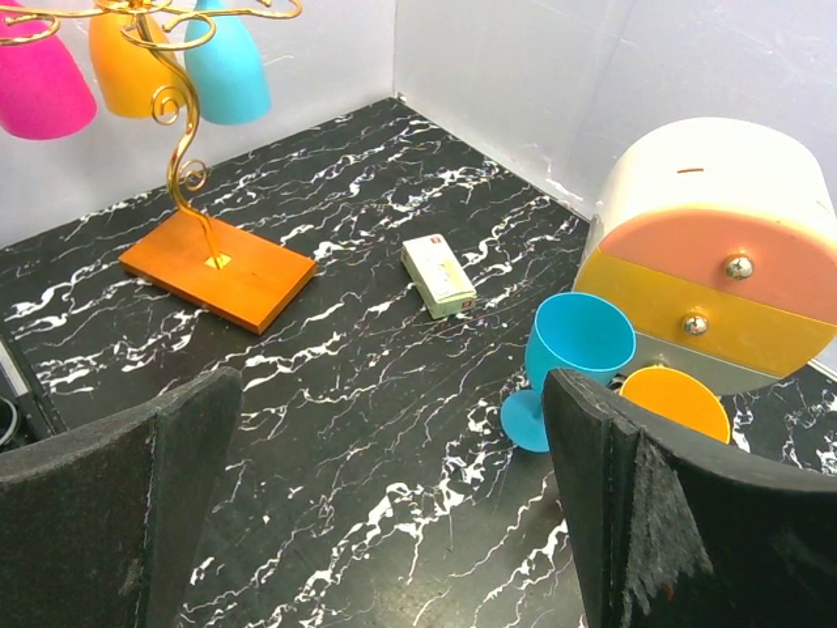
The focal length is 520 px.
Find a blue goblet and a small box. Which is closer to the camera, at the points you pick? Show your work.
Blue goblet: at (582, 334), depth ≈ 47.1 cm
Small box: at (446, 288), depth ≈ 61.9 cm
Compare the depths: 47.1 < 61.9
Closer to the camera: blue goblet
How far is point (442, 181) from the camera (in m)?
0.812
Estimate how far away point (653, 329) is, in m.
0.512
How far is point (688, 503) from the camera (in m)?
0.075
